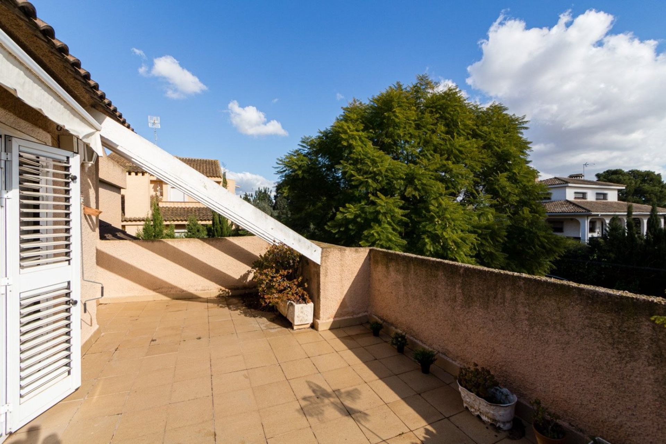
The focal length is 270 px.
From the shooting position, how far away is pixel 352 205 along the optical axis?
12.9 m

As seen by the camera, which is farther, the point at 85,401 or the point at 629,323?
the point at 85,401

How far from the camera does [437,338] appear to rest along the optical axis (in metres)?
5.61

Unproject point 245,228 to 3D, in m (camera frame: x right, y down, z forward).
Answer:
(-2.21, 0.15, 6.91)

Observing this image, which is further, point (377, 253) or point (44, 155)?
point (377, 253)

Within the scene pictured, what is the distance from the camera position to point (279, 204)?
1266 inches

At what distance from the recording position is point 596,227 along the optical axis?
36.3 meters

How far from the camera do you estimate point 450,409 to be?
4.33 m

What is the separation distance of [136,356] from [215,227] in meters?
11.5

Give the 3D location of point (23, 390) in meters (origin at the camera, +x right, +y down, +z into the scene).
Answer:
(-4.23, 2.30, 3.73)

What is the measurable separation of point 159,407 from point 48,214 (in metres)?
3.82

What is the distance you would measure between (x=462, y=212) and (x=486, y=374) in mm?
9799

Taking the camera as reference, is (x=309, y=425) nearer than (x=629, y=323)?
No

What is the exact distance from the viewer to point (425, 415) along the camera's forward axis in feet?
13.8

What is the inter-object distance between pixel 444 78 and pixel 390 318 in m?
15.9

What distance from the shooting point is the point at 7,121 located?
371 cm

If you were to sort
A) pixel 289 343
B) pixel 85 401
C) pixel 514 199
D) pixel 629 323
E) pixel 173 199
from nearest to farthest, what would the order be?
pixel 629 323 → pixel 85 401 → pixel 289 343 → pixel 514 199 → pixel 173 199

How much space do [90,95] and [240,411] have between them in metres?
6.20

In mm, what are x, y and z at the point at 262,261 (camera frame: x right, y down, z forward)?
(-2227, 1231, 8617)

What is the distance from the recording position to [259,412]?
13.9 feet

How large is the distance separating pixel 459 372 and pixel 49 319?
6.67m

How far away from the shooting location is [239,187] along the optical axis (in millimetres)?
38969

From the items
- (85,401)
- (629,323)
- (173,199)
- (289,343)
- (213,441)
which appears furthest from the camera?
(173,199)
